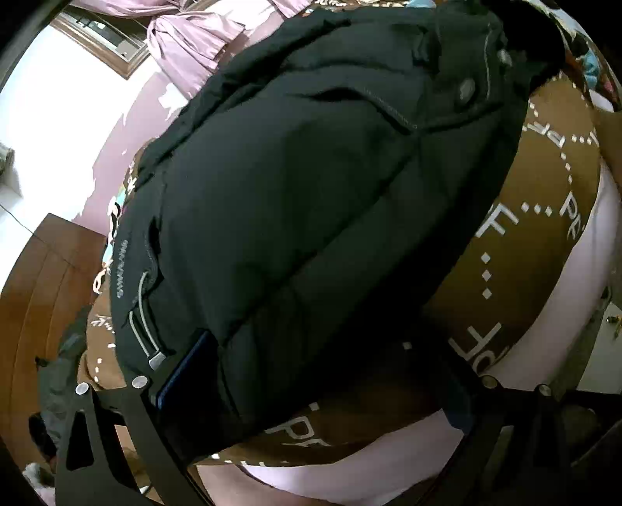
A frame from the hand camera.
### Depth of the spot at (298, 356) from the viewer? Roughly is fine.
Approx. 3 inches

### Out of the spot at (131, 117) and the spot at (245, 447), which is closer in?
The spot at (245, 447)

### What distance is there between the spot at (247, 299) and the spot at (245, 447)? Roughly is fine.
Approx. 3 inches

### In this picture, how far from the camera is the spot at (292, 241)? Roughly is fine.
Approx. 4 inches

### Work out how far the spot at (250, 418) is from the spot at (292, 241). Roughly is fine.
Approx. 3 inches

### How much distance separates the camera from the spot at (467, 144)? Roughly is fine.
Approx. 4 inches

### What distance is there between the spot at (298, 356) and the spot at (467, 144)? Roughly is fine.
Approx. 5 inches

